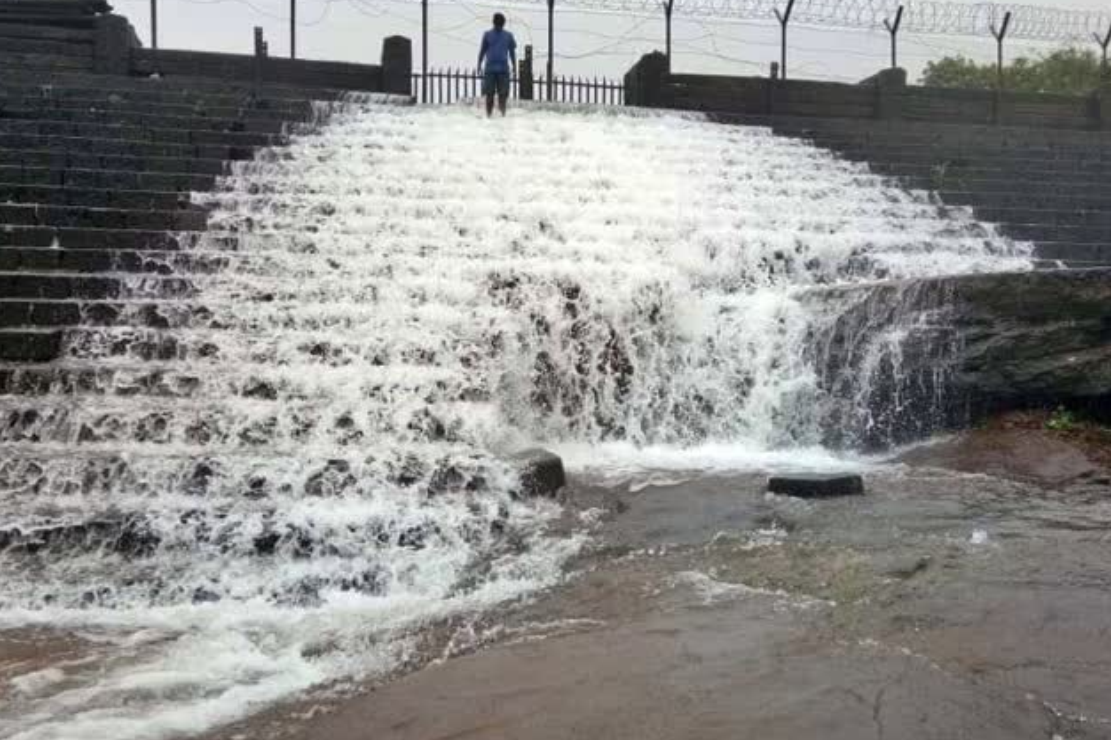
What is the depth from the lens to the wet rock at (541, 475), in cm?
482.0
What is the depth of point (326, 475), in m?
4.539
